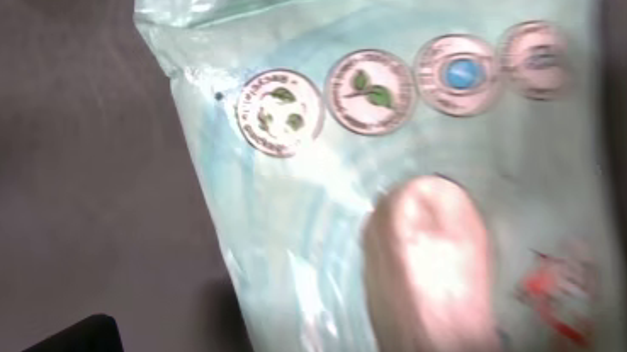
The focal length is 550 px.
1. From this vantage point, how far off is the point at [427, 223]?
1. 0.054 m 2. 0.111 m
2
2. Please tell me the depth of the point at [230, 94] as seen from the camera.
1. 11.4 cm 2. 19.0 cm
1
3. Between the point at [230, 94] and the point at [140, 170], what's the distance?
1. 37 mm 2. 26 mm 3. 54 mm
2
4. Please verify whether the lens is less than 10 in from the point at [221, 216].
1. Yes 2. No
1
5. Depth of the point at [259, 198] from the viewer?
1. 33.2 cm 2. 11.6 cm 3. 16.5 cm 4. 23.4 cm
2
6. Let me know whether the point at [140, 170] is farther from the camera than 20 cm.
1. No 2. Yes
1
